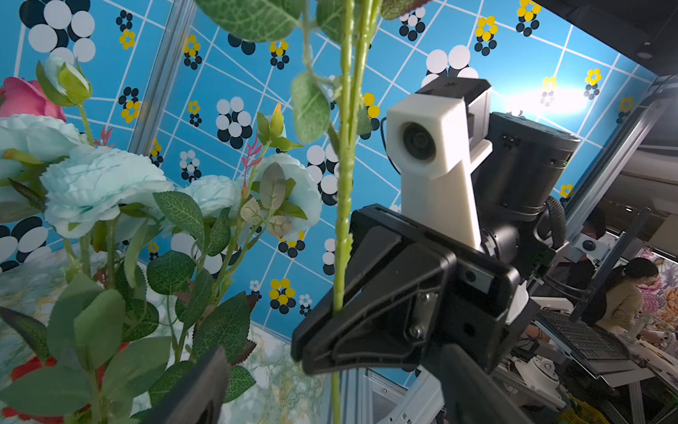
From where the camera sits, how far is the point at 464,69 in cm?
63.4

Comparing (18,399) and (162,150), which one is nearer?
(18,399)

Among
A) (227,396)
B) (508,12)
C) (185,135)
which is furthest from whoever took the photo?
(185,135)

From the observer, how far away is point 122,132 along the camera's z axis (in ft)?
2.27

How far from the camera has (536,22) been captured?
0.60 meters

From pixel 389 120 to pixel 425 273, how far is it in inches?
2.91

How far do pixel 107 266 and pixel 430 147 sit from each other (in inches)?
8.39

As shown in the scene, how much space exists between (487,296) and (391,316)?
2.01 inches

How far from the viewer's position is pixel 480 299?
161 millimetres

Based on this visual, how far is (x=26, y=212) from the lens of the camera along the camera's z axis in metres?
0.20

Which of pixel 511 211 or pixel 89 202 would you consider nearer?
pixel 89 202

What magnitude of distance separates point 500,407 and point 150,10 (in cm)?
81.4

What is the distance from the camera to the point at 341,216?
4.71 inches

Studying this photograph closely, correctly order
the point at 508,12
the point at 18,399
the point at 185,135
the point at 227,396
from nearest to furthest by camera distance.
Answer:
the point at 18,399 → the point at 227,396 → the point at 508,12 → the point at 185,135

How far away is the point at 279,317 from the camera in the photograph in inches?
33.86

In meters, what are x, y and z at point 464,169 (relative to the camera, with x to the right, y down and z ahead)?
(0.064, -0.021, 0.151)

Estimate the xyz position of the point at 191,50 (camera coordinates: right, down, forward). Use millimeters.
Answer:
(-361, -373, 681)

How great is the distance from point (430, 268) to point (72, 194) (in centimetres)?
20.1

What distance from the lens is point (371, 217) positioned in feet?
0.62

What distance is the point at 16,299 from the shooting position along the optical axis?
21.24 inches

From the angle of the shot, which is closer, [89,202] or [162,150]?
[89,202]

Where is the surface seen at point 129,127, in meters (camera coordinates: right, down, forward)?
(-0.527, -0.200, 0.700)

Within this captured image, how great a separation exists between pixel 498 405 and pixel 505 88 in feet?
2.36
